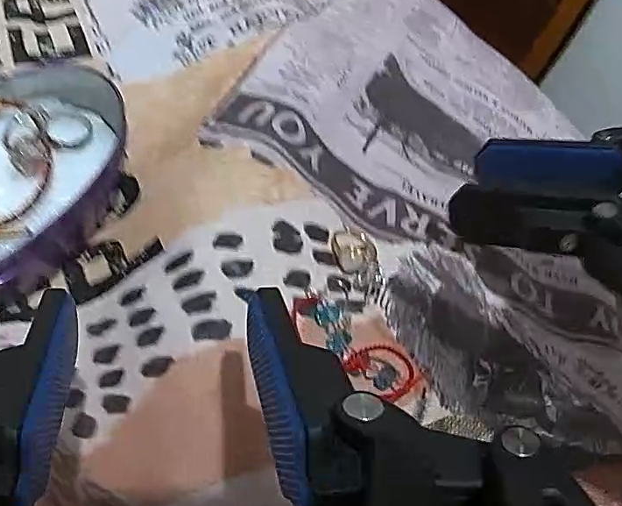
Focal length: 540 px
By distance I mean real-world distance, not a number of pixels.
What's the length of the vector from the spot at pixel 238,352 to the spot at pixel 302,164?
Approximately 89 millimetres.
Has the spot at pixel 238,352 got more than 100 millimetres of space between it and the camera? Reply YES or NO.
YES.
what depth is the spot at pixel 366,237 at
Approximately 212 millimetres.
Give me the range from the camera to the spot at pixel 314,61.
Approximately 258 millimetres.
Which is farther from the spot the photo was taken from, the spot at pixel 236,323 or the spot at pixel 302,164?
The spot at pixel 302,164.
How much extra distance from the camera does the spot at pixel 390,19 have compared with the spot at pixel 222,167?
Approximately 139 millimetres.
